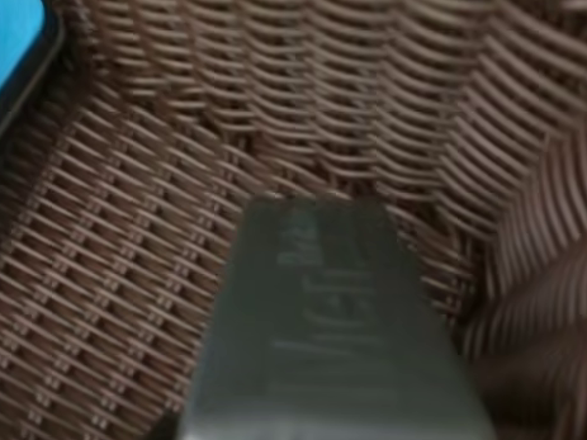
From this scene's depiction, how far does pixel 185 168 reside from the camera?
0.872 ft

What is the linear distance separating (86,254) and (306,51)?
10.7 cm

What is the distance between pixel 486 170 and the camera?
0.683 ft

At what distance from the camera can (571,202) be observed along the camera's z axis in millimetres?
173

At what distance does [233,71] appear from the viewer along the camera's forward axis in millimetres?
234

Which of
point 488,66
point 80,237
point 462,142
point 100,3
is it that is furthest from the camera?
point 80,237

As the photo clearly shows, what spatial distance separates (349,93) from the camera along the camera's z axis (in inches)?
8.48

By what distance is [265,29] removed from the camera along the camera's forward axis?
0.212 metres

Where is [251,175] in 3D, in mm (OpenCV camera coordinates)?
(-14, -15, 260)

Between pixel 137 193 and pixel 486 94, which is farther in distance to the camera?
pixel 137 193

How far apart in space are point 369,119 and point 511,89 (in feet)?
0.162

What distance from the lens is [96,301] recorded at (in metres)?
0.257

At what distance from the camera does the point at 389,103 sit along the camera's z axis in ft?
0.688

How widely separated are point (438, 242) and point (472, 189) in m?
0.028

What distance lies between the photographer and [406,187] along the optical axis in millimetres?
240

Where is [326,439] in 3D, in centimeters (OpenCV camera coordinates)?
(0.3, 2.2, 7.6)

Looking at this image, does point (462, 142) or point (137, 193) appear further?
point (137, 193)

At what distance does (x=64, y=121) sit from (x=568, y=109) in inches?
6.90

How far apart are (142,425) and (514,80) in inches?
5.96

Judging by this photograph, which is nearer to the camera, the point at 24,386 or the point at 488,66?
the point at 488,66

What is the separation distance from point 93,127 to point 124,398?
0.096 metres

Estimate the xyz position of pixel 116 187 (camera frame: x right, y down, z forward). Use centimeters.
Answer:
(-6.2, -1.1, 26.9)

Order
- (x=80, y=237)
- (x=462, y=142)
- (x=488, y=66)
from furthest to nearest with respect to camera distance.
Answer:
(x=80, y=237) > (x=462, y=142) > (x=488, y=66)
